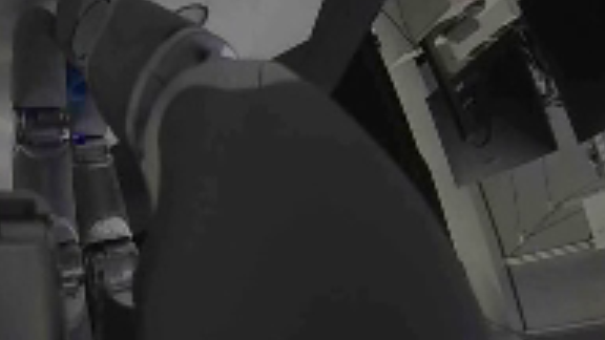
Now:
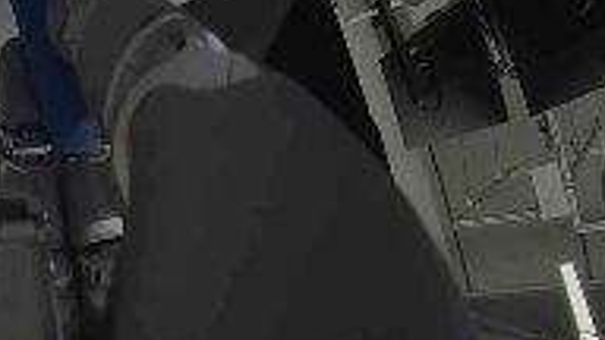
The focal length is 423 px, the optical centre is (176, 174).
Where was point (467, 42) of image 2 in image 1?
[514, 79]
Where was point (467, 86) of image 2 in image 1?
[516, 123]
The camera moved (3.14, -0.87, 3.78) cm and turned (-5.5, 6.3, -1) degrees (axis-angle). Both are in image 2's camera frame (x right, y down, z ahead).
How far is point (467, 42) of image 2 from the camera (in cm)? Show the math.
Same point in image 1: (514, 79)
Lens distortion: too large to triangulate
Depth by eye ≈ 123.8 cm
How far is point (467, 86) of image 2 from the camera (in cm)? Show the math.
Same point in image 1: (516, 123)
Lens distortion: too large to triangulate
Depth by eye ≈ 126.5 cm
